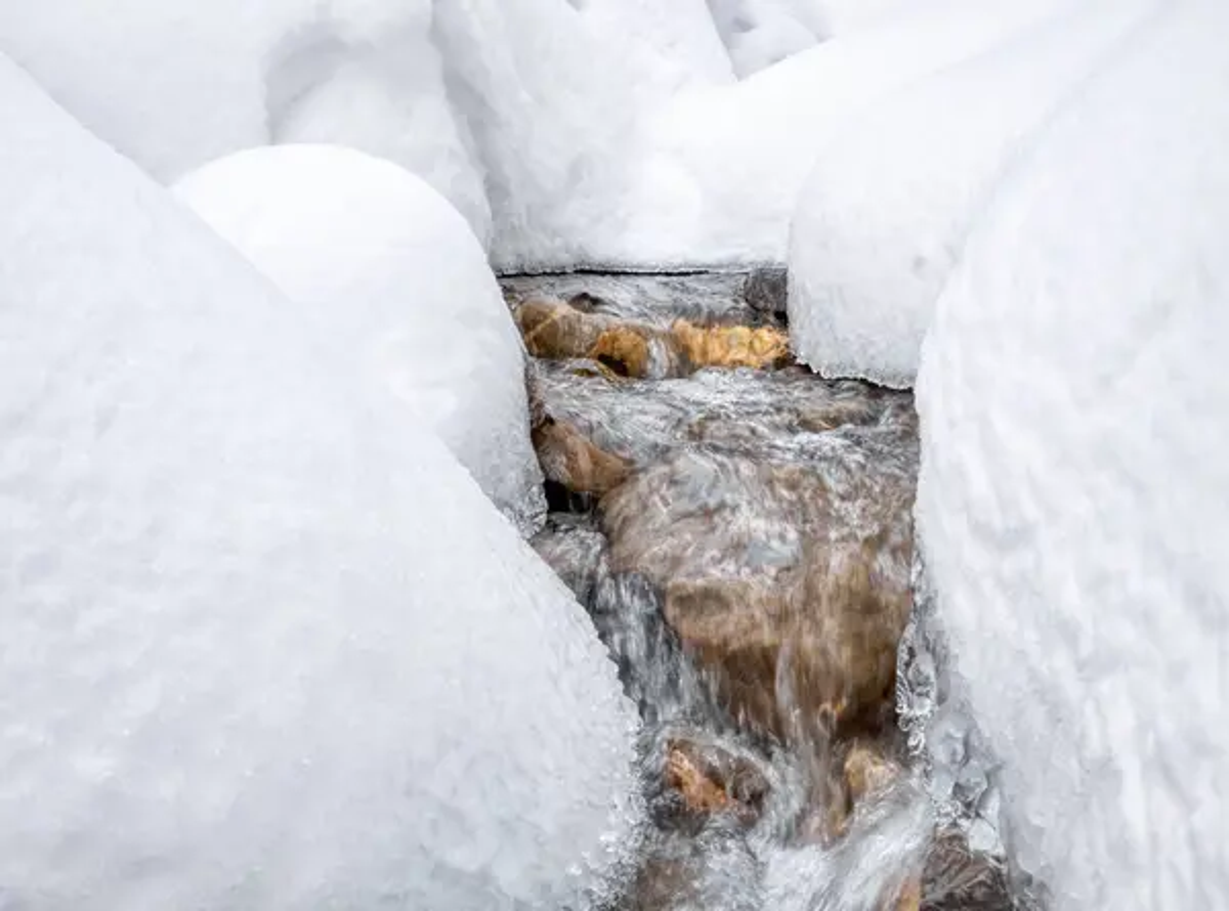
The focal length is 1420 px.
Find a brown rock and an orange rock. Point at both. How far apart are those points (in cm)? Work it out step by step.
Brown rock: pixel (775, 580), depth ≈ 222.8 cm
Orange rock: pixel (730, 344), depth ≈ 361.9 cm
Offset in the image plane ≈ 48.0 cm
Depth offset = 361.9 − 222.8 = 139.1 cm
Distance = √(offset in the image plane² + depth offset²) = √(48.0² + 139.1²) = 147.1 cm
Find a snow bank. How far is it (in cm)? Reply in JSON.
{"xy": [388, 297], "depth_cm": 247.4}
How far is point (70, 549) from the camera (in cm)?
151.8
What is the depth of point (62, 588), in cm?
150.8
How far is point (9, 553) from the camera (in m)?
1.50
